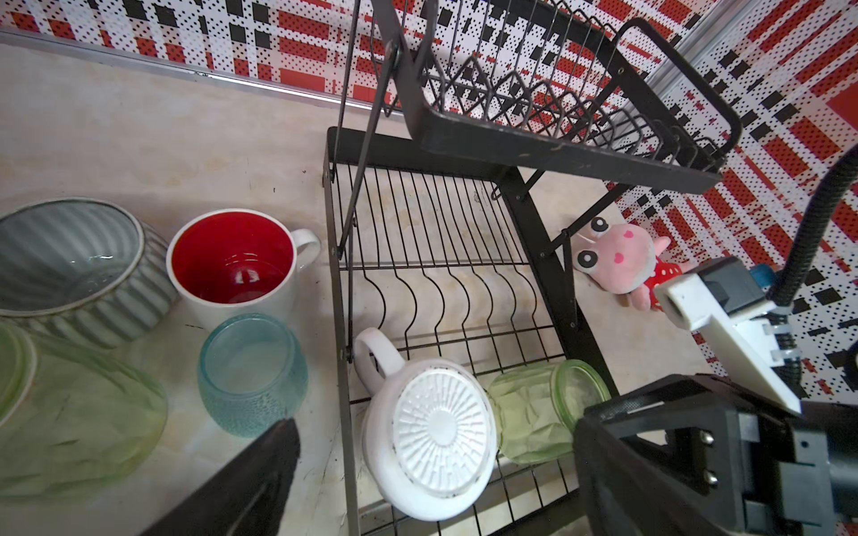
**Question:** Imagine walking toward the camera from a point far beyond both objects along its line of sight. Which would you reach first, the red-inside mug at (233, 259) or the teal tumbler at (253, 371)?
Options: the red-inside mug | the teal tumbler
**Answer:** the red-inside mug

**Question:** Shifting my gaze from the white mug at (431, 431) to the teal tumbler at (253, 371) in this shot, do my eyes move left or right?
Options: left | right
**Answer:** left

**Question:** To give the red-inside mug at (233, 259) more sideways clearance from the white mug at (431, 431), which way should the red-inside mug at (233, 259) be slid in the image, right or left?
Options: right | left
**Answer:** left

**Question:** Which side of the photo is the teal tumbler at (253, 371) not on, left or right?
Options: left | right
**Answer:** right

**Question:** If both were identical tools, which would look larger to this wrist camera, the red-inside mug at (233, 259) or the teal tumbler at (253, 371)?
Options: the teal tumbler | the red-inside mug
**Answer:** the teal tumbler

